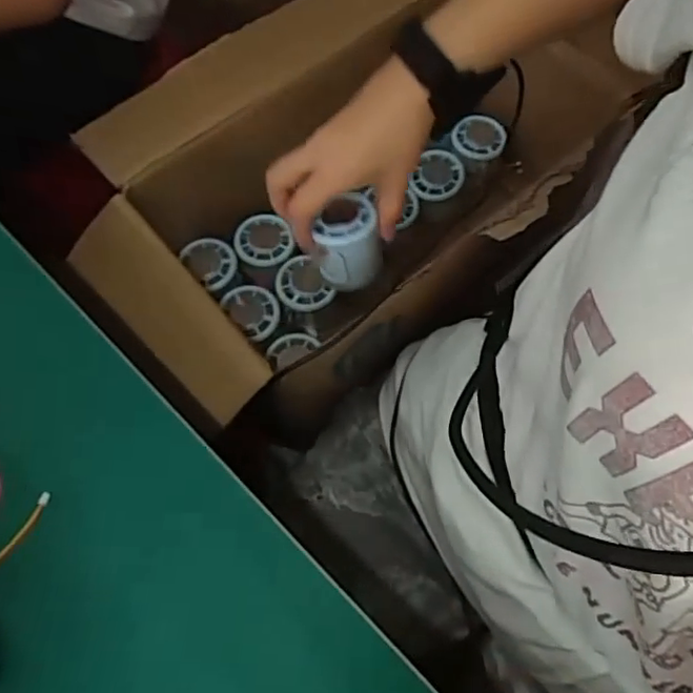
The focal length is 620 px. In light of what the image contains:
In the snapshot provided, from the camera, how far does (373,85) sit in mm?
408

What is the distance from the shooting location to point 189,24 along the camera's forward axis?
3.085ft

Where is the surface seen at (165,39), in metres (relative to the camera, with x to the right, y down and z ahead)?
(-0.274, -0.465, 0.935)

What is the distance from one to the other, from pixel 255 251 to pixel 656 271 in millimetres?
448

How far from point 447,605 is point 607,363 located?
33.4 centimetres

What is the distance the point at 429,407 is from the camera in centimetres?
43.5

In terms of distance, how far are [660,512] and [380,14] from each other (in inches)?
20.89

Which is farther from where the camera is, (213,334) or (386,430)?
(386,430)

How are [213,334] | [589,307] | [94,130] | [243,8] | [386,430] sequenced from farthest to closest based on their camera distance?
[243,8] → [94,130] → [386,430] → [213,334] → [589,307]

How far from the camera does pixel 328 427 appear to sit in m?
0.550

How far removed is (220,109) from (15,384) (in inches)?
12.96

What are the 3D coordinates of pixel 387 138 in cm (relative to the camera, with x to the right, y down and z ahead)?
(2.8, -14.0, 41.5)

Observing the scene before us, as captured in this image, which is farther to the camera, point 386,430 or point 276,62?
point 276,62

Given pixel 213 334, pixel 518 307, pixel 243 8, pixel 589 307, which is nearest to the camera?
pixel 589 307

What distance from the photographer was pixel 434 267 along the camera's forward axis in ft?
1.514

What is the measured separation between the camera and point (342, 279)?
1.633 ft

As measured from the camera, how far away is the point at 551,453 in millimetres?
288

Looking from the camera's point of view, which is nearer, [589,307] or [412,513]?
[589,307]

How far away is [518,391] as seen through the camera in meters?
0.334

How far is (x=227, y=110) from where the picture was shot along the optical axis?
0.588 meters

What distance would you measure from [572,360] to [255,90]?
473mm

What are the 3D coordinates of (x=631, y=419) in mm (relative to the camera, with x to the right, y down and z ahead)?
(91, 23, 199)

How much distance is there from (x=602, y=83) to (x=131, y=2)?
1.566 ft
